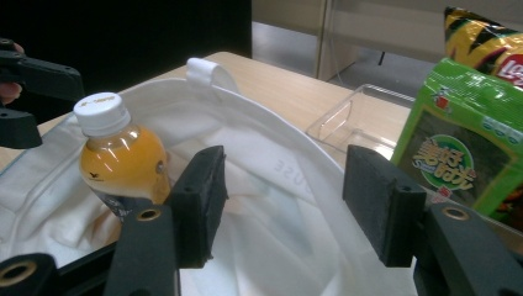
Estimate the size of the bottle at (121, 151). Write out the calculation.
True span ≈ 7.2 cm
Opposite edges: (115, 93), (127, 195)
Apparent span = √((127 - 115)² + (195 - 93)²) = 103 px
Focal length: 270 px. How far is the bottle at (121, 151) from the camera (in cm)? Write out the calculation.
Depth = focal length × true span / apparent span = 270 × 7.2 / 103 = 18.9 cm
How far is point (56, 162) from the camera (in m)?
0.230
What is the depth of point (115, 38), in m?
1.110
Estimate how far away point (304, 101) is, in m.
0.491
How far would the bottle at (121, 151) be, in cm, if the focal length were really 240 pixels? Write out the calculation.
Depth = focal length × true span / apparent span = 240 × 7.2 / 103 = 16.8 cm
